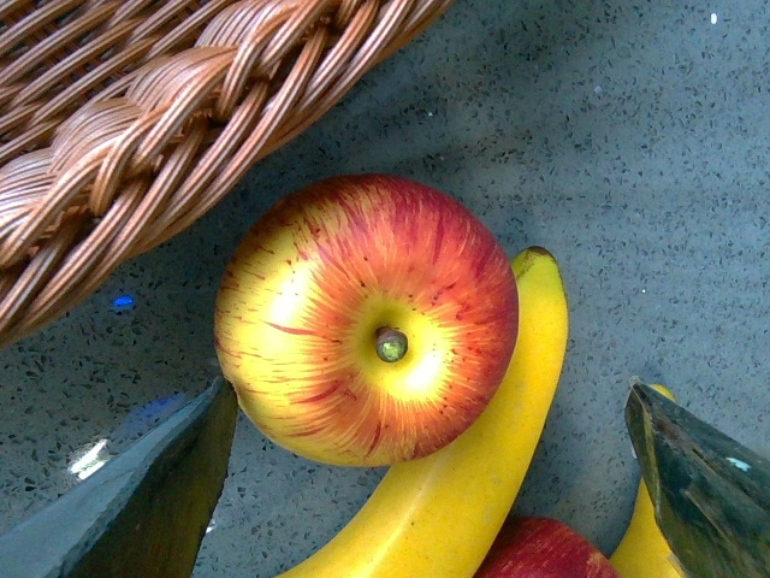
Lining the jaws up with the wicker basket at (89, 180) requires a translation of fifty-five millimetres left and forty-eight millimetres up.
